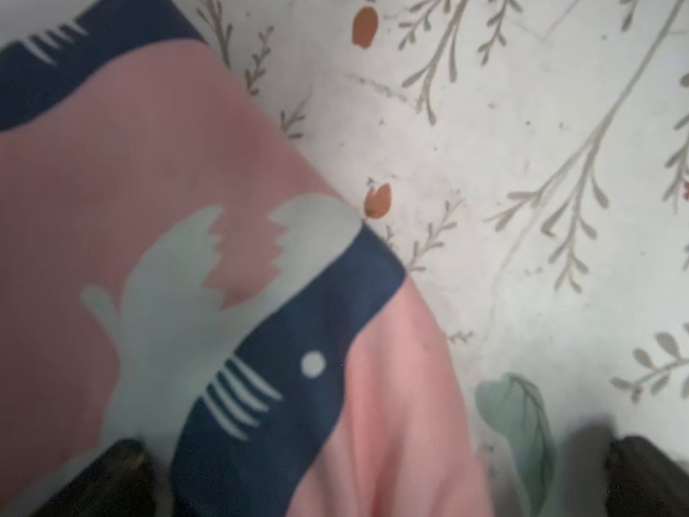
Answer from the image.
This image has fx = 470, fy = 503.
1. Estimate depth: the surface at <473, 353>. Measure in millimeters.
102mm.
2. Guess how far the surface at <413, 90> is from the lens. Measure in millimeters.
99mm, roughly.
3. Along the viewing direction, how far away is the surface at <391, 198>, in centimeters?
It's about 10cm away.
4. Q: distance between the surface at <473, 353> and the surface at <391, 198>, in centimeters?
Approximately 3cm.
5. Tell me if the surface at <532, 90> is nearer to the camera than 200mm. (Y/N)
Y
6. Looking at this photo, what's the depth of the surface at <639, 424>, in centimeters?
10cm.
